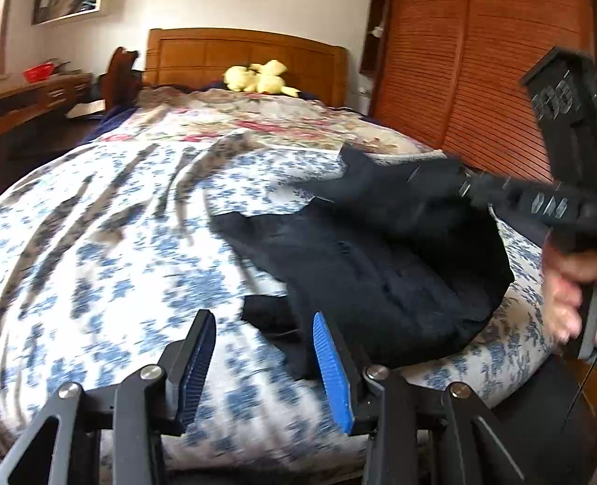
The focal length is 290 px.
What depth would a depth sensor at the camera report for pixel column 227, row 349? 21.1 cm or so.
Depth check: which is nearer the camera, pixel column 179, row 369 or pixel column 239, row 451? Pixel column 179, row 369 is closer.
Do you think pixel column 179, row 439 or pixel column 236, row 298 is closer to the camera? Pixel column 179, row 439.
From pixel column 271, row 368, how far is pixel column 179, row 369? Roughly 14.8 cm.
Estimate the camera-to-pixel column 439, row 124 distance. About 126.3 cm from the camera.
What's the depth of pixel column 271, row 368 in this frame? That's 20.9 cm.
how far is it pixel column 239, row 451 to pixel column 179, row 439 Roughly 4.5 cm.
